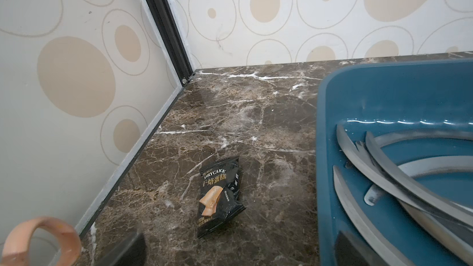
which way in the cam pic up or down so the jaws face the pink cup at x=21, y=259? down
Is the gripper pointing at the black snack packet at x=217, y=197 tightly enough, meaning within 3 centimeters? No
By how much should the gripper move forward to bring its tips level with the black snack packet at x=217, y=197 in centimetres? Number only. 8.4
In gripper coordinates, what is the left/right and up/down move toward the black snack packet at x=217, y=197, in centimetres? 2.3 left, then 5.4 down
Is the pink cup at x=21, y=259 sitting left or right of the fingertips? left
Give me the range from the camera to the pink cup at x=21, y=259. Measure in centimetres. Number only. 12.1
